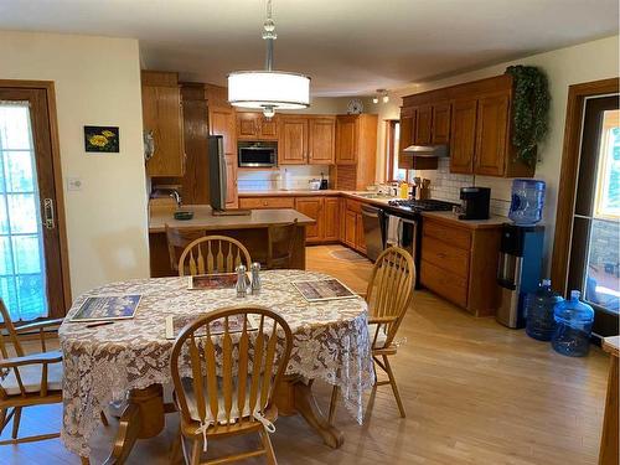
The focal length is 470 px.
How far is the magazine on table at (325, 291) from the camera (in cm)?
251.4
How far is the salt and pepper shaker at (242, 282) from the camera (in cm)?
242.2
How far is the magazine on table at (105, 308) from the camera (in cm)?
223.8
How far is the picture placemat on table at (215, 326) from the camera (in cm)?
202.5
